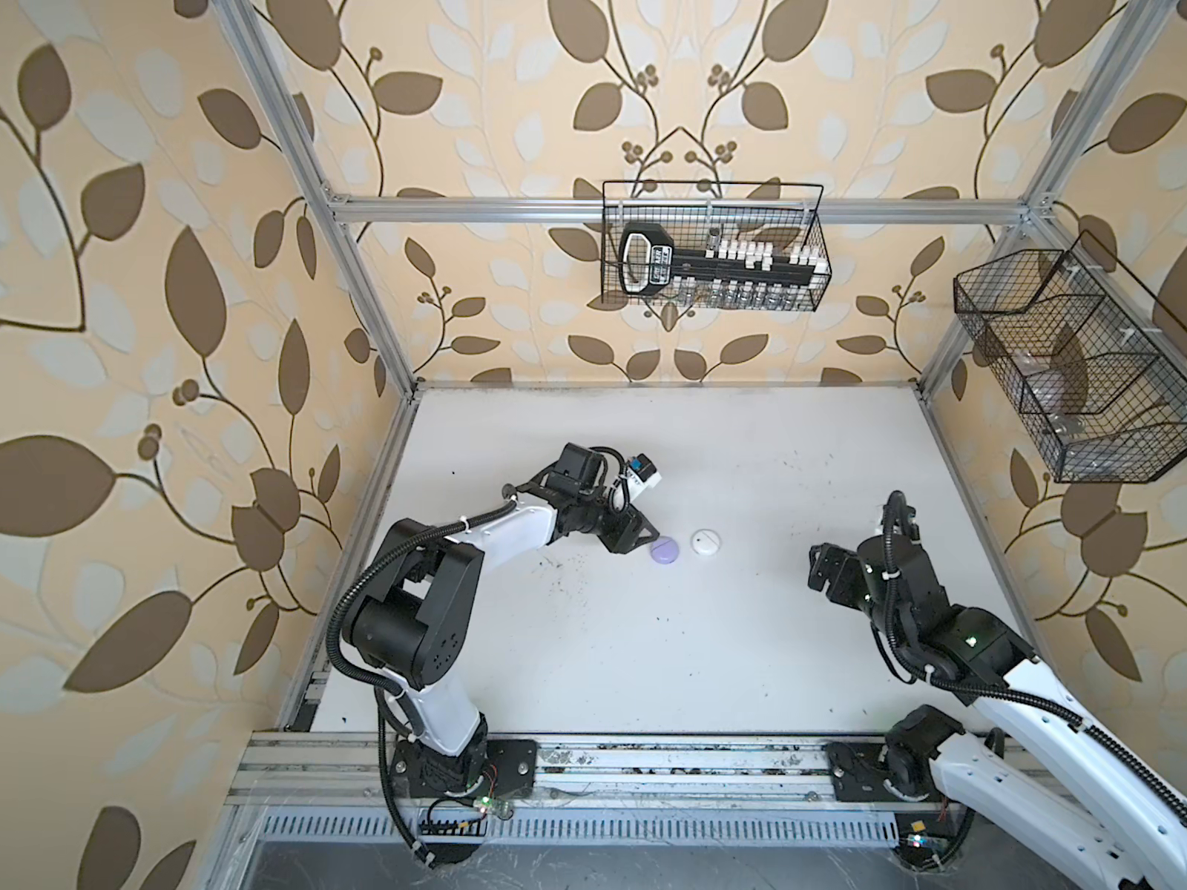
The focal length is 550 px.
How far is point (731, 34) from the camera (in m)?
0.75
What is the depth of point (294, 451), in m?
0.87
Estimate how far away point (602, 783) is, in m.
0.75
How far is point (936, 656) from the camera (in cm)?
53.1
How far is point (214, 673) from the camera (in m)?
0.72
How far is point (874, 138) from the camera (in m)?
0.86
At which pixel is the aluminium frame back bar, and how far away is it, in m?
(339, 209), 0.932 m
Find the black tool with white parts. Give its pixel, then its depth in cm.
(650, 259), 84.7 cm
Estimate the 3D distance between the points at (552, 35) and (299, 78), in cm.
38.2
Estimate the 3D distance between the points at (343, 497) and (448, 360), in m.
0.37
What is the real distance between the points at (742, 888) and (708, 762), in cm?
13.9
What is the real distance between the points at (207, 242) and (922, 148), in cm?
103.9
